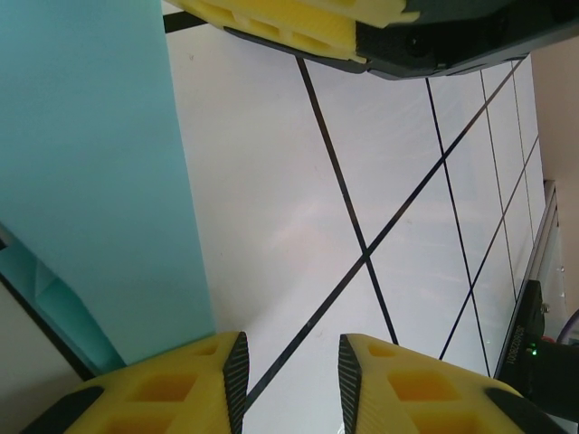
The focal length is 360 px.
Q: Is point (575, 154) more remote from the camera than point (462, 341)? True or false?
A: True.
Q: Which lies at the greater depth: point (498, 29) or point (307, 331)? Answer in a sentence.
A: I think point (307, 331).
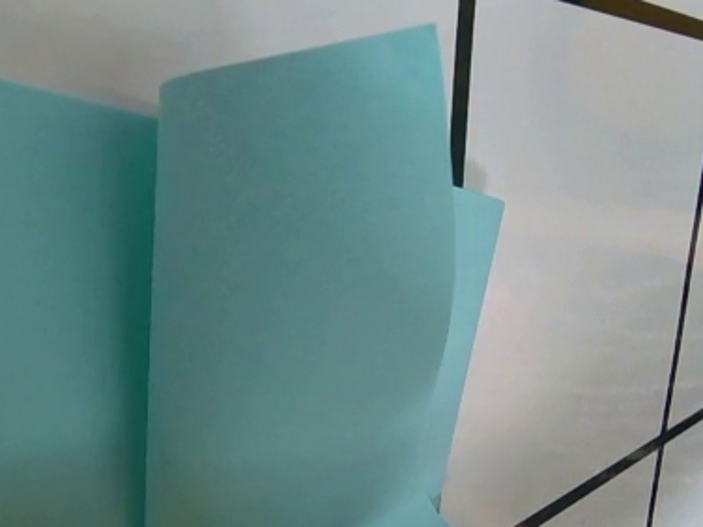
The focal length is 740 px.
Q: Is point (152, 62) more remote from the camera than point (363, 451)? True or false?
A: False.
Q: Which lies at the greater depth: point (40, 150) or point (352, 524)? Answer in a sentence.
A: I think point (352, 524).
